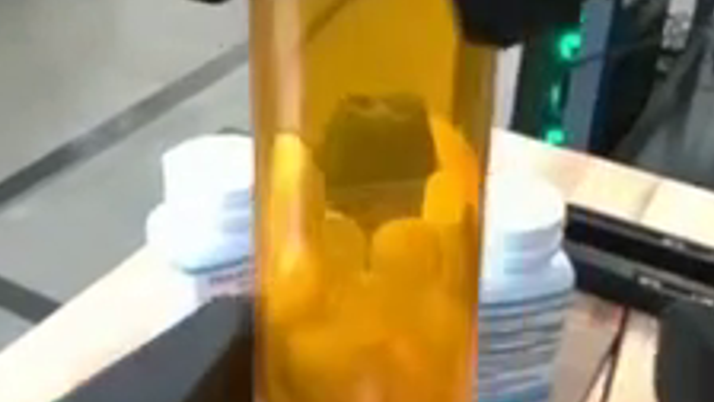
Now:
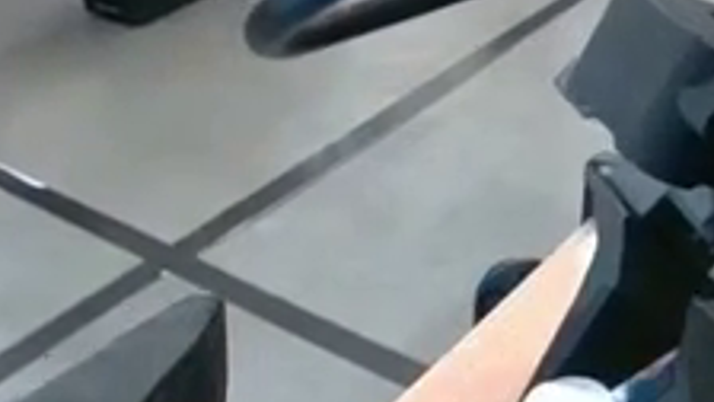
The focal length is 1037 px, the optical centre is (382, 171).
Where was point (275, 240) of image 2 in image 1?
[25, 229]
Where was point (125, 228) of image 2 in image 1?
out of view
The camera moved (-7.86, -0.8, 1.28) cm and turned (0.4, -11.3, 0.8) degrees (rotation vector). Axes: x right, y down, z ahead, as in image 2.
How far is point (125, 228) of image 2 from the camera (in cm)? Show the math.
In image 1: out of view, so can't triangulate
Estimated depth ≈ 232.6 cm
